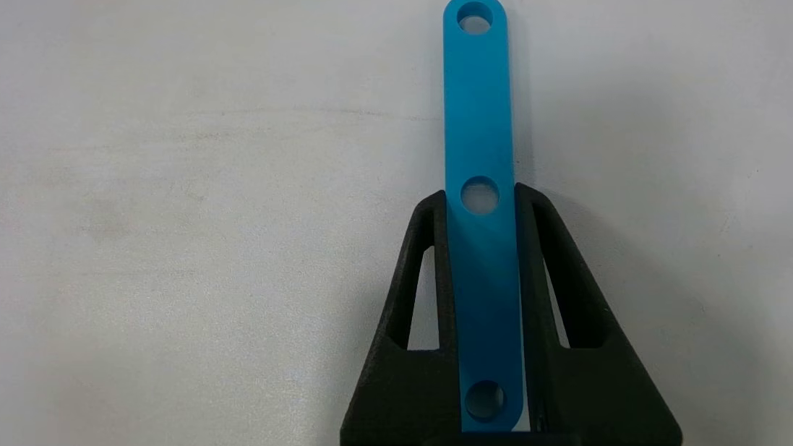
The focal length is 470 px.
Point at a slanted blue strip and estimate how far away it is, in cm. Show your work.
Position in the image: (477, 80)
Endpoints: (447, 213), (514, 210)
Apparent size = √((514 - 447)² + (213 - 210)²) = 67 px
Physical size ≈ 1.7 cm
Distance = focal length · physical size / apparent size = 470 · 1.7 / 67 = 11.9 cm
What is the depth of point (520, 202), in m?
0.12
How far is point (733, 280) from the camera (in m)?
0.12
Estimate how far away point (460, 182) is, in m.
0.12
